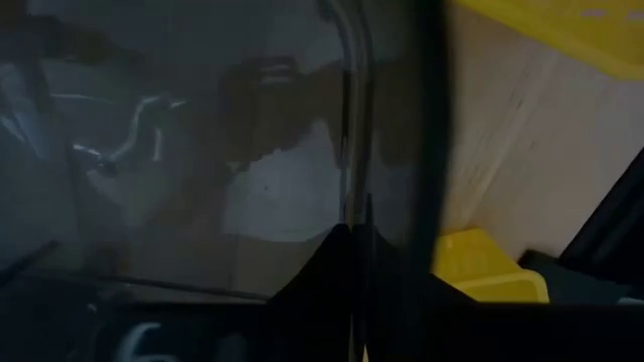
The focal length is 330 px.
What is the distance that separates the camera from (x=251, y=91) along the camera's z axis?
19.2 centimetres

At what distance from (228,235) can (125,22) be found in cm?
14.7

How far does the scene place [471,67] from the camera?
0.171 m

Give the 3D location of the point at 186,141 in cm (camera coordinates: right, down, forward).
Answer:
(-8.9, -2.8, 21.0)

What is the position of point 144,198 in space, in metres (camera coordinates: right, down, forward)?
(-0.128, 0.010, 0.230)

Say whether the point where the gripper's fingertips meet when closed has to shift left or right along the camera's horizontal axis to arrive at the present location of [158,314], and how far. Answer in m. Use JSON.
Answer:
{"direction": "left", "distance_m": 0.028}

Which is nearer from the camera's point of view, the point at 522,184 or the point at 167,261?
the point at 522,184

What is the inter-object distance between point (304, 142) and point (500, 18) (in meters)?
0.120

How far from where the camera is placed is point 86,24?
182 mm

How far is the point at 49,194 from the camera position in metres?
0.230

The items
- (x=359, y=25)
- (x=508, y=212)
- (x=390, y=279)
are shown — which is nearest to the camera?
(x=390, y=279)

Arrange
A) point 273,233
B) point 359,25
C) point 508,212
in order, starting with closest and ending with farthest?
point 359,25, point 508,212, point 273,233

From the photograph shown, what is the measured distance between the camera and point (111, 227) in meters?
0.241

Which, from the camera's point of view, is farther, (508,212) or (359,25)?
(508,212)

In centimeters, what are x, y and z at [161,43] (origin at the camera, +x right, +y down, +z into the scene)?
(-9.2, -8.0, 18.3)

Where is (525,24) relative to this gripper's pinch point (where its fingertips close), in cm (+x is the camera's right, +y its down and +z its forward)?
(6.3, -7.7, 0.8)

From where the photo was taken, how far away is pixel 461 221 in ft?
0.674

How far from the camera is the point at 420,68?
17.7 cm

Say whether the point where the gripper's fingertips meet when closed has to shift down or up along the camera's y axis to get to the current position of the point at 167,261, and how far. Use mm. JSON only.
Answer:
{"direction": "down", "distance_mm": 42}

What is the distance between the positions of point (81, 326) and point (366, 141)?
294 millimetres

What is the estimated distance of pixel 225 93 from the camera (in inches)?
7.63

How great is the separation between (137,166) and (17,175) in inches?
3.28

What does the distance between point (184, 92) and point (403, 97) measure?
0.424 feet

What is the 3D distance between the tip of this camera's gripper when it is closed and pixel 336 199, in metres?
0.107

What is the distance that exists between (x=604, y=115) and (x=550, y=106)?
27 mm

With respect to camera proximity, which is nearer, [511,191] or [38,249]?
[511,191]

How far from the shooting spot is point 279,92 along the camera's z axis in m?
0.191
